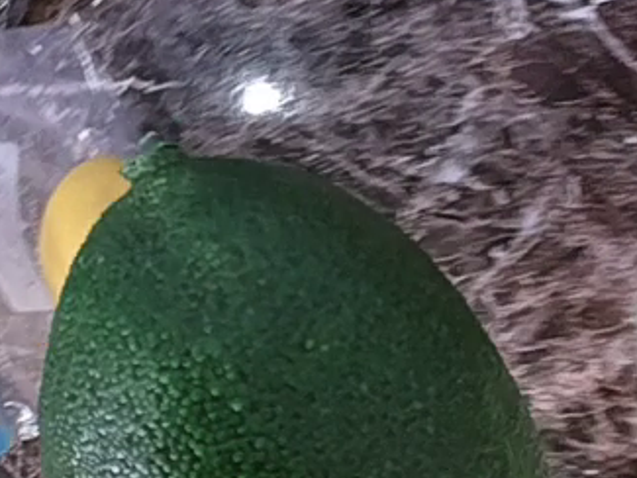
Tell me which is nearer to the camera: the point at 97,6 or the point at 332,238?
the point at 332,238

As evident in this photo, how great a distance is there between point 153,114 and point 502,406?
28.3 cm

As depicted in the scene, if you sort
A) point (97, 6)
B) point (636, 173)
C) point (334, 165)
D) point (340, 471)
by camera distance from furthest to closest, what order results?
1. point (97, 6)
2. point (334, 165)
3. point (636, 173)
4. point (340, 471)

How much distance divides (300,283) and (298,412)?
1.3 cm

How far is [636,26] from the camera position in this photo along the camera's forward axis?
25.1cm

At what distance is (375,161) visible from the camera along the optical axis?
286mm

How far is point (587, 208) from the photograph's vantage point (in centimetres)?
25.6

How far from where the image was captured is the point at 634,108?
0.251m

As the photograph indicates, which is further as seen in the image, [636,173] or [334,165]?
[334,165]

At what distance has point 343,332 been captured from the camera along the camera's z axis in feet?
0.219

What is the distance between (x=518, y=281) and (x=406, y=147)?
0.073m

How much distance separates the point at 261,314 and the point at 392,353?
0.014m

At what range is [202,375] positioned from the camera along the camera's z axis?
0.063 metres

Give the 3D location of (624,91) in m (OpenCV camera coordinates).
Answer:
(0.126, -0.059, 0.252)

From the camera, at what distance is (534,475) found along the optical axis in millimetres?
73

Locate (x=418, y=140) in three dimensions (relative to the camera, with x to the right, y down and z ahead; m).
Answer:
(0.042, -0.042, 0.280)

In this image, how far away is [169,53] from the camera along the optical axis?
0.323 metres

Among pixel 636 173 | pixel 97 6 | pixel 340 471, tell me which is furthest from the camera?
pixel 97 6

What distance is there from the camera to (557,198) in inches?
10.24

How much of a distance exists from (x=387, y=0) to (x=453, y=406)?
0.252 meters

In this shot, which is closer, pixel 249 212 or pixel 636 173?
pixel 249 212

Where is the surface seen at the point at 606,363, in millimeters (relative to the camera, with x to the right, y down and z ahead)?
(115, 51, 251)

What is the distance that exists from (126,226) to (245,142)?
9.24 inches
